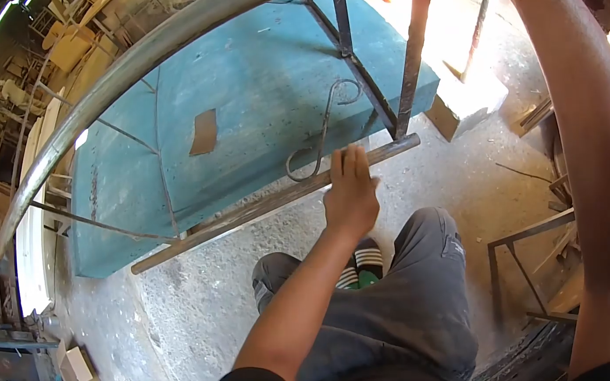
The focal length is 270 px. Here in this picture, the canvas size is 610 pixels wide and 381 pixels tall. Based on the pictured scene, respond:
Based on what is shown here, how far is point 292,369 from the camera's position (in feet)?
1.000

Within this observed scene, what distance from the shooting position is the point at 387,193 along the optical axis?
1.093 m

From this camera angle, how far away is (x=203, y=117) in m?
0.615

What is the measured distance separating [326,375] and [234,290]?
81.2 centimetres

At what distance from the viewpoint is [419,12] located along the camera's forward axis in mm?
230

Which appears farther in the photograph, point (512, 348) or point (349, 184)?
point (512, 348)

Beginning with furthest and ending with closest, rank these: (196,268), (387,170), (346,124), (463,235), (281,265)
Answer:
(196,268)
(387,170)
(463,235)
(281,265)
(346,124)

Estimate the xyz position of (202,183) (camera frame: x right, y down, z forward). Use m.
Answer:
(-0.224, -0.017, 0.560)

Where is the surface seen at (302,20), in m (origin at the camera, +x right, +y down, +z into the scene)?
(-0.017, -0.490, 0.662)

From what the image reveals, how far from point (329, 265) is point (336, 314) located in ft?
0.627

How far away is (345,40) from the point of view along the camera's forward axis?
1.721ft

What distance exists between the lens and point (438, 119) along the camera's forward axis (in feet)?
3.490

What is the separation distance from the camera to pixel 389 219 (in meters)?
1.069

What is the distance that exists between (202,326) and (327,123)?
3.688ft

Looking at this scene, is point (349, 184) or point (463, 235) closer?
point (349, 184)

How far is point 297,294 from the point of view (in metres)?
0.359

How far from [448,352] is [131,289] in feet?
6.011

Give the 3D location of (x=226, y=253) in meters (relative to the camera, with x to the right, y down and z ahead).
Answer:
(-0.370, 0.291, 1.199)

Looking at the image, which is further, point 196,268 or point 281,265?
point 196,268

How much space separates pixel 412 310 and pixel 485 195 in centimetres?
78.2

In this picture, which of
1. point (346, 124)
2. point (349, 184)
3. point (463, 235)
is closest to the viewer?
point (349, 184)

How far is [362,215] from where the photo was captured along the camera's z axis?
0.432 metres

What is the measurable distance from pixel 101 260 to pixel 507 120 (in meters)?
1.722
